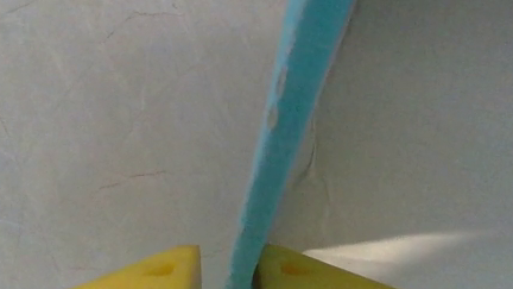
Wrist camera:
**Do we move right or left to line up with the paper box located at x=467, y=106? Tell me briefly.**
The paper box located at x=467, y=106? right.

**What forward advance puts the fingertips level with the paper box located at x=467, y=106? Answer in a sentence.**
The paper box located at x=467, y=106 is 50 mm ahead.

